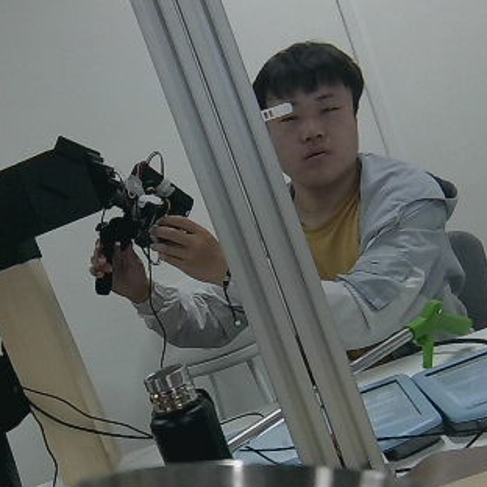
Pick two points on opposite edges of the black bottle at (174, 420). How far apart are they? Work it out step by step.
Actual span ≈ 6.6 cm
Endpoints: (152, 428), (213, 407)
Span in the image = √((213 - 152)² + (428 - 407)²) = 65 px
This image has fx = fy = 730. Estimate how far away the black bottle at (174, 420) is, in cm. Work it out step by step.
Distance from the camera = focal length × actual span / span in the image = 730 × 6.6 / 65 = 74.1 cm
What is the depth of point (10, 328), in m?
1.223
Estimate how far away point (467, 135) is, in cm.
233.3
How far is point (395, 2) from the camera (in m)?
2.277
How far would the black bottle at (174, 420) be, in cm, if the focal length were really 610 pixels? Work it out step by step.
Distance from the camera = focal length × actual span / span in the image = 610 × 6.6 / 65 = 61.9 cm
